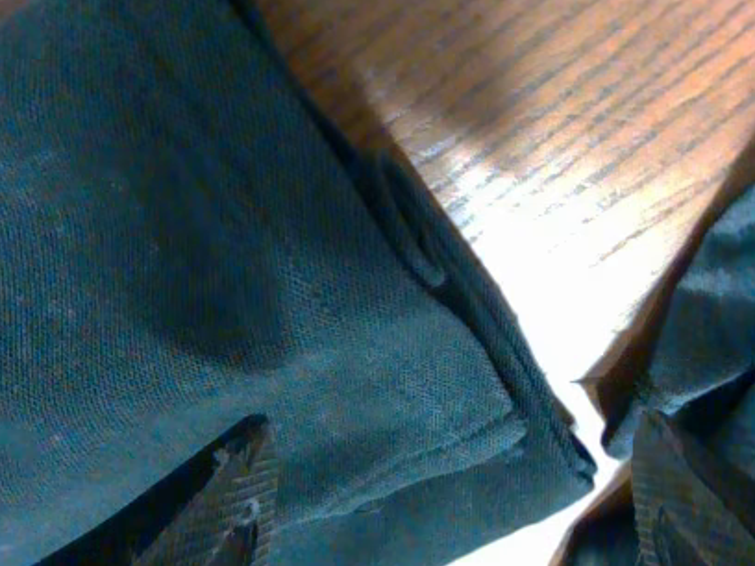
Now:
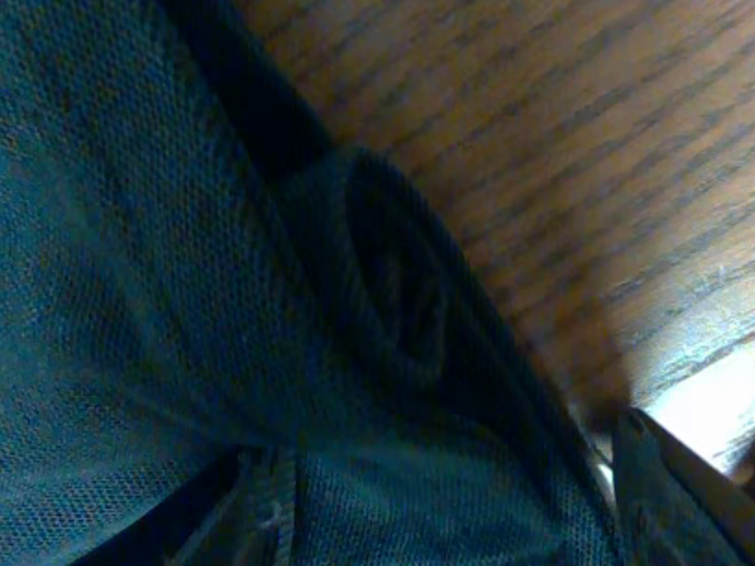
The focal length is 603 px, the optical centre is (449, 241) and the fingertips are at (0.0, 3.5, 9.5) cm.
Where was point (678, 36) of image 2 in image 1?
[584, 35]
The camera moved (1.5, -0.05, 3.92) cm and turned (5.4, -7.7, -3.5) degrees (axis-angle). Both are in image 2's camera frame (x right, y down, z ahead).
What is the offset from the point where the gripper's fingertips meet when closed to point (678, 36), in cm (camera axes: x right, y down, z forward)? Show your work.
In image 1: (584, 35)
Lens distortion: small
Without the rotation = (584, 35) rotated by (-5.4, 7.7, 3.5) degrees = (678, 101)
Disparity in y = 101 - 36 = 65 px
Pixels from centre = 101 - 241 = -140 px
Depth = (focal length * move down - pixels from centre * move ahead) / disparity = (603 * (-0.05) - (-140) * 3.92) / 65 = (-30.15 - (-548.8)) / 65 = 518.65 / 65 = 8.0 cm
Right of the camera = (x - centre x) * depth / focal length = (678 - 449) * 8.0 / 603 = 3.0 cm
Down from the camera = (y - centre y) * depth / focal length = (36 - 241) * 8.0 / 603 = -2.7 cm
Offset = (right, down, depth) - fingertips = (3.0, -2.7, 8.0) - (0.0, 3.5, 9.5) = (3.0, -6.2, -1.5) cm
Between the fingers? no
